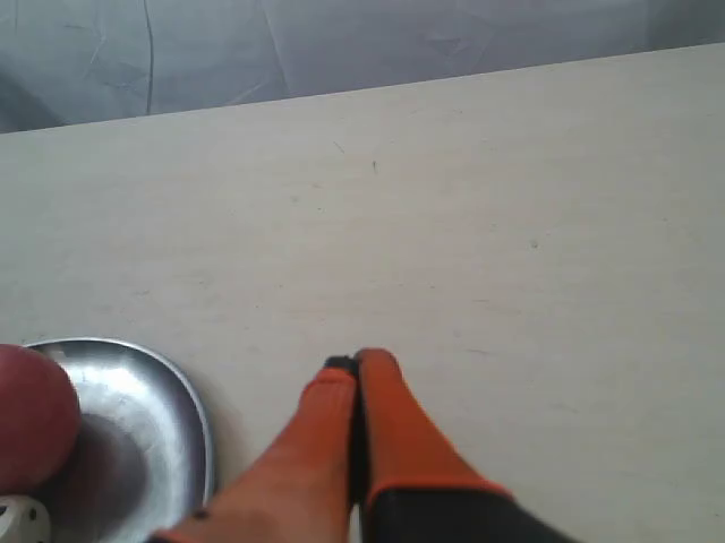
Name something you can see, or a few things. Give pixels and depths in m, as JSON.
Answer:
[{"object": "red ball", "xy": [28, 413], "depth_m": 0.288}]

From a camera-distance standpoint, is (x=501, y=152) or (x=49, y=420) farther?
(x=501, y=152)

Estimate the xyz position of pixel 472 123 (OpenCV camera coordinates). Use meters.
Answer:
(0.110, -0.123, 0.549)

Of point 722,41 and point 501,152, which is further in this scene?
point 722,41

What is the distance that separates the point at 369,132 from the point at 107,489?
15.56 inches

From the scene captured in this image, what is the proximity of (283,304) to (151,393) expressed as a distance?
0.10 m

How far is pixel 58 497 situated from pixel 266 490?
0.989 ft

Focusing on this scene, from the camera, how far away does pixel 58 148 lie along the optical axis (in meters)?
0.69

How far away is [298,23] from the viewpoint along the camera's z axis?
75.9cm

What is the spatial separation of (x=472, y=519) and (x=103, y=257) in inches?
18.88

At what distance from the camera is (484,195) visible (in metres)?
0.45

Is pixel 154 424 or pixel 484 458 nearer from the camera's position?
pixel 484 458

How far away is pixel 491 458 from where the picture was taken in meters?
0.28

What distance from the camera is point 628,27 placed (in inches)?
27.43

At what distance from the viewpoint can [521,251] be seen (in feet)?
1.29

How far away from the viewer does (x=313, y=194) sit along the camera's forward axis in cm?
50.2

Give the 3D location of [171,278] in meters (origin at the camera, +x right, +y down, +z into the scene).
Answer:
(-0.149, 0.023, 0.442)

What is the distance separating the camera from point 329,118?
62.0cm
